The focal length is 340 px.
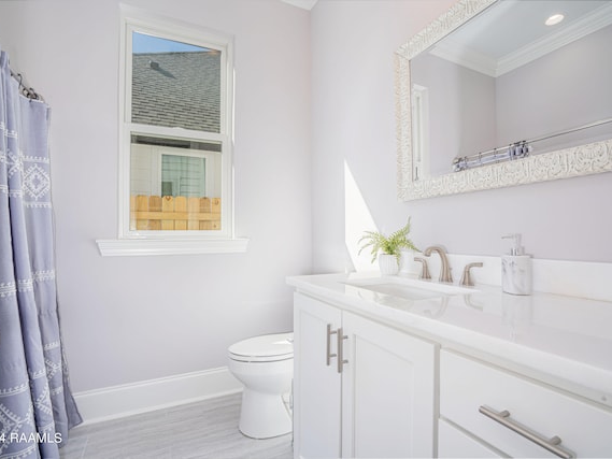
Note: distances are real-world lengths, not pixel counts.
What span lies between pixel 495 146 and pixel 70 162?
6.92 ft

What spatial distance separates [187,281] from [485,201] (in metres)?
1.75

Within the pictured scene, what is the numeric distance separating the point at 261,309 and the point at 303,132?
1.32 m

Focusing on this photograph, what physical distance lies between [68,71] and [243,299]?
168cm

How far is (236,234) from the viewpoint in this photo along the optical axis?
2.29 m

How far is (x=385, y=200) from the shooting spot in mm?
1778

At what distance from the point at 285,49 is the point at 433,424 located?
2.50 m

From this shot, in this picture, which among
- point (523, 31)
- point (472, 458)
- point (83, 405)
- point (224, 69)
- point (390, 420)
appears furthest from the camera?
point (224, 69)

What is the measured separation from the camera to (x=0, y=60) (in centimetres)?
143

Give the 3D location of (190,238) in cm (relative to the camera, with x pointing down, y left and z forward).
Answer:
(6, 75, 221)

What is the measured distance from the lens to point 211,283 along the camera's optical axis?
2.23 metres

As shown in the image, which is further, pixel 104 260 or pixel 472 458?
pixel 104 260

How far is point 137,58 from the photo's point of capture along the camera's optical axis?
2.14m

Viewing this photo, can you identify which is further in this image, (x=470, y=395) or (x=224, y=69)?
(x=224, y=69)

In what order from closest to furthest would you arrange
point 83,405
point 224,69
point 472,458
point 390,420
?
1. point 472,458
2. point 390,420
3. point 83,405
4. point 224,69

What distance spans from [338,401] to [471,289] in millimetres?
590

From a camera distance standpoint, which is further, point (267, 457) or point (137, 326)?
point (137, 326)

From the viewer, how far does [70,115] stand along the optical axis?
1899 mm

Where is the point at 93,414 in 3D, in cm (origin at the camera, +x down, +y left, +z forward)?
(104, 120, 192)

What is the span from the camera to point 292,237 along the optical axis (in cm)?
247

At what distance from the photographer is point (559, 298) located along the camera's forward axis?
981 millimetres

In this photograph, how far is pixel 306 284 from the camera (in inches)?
51.7

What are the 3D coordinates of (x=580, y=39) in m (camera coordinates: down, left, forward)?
(-0.57, -0.83, 1.01)
